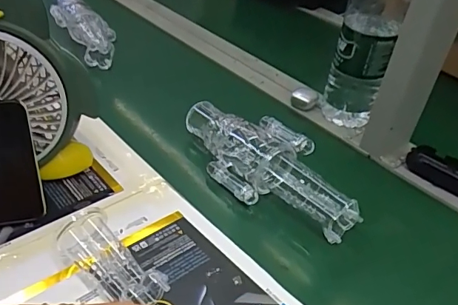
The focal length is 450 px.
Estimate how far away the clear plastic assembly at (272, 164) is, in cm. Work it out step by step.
Opposite edges: (185, 119), (361, 219)
Real size ~ 28.7 cm
Size in pixels = sqrt((361 - 185)**2 + (219 - 119)**2) = 202 px
Distance = focal length * real size / size in pixels = 450 * 28.7 / 202 = 63.9 cm
